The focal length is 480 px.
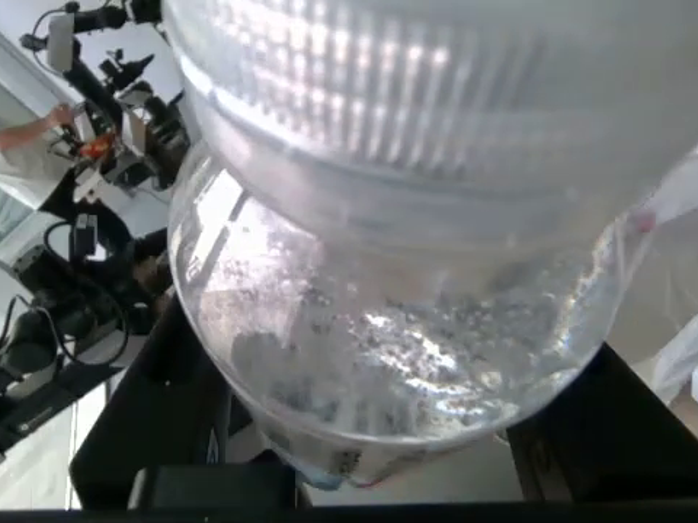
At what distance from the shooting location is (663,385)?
1.477 ft

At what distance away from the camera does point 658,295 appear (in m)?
0.563

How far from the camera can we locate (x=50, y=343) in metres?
0.615

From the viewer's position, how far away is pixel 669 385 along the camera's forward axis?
0.449 metres

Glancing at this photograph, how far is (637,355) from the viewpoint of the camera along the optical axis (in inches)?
20.98
